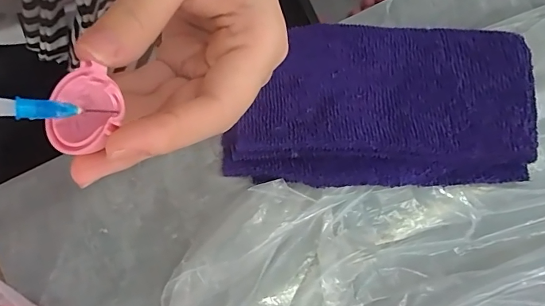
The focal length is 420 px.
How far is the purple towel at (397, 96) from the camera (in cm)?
21.3
